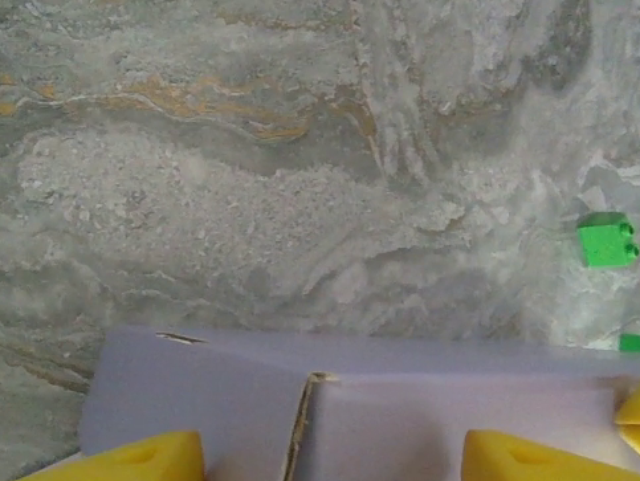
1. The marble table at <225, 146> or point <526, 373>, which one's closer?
point <526, 373>
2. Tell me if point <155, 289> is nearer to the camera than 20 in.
yes
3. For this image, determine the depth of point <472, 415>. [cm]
~10.0 cm
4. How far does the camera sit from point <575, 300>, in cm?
~36.4 cm
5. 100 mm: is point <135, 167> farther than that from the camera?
yes
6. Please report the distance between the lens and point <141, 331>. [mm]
~163 mm
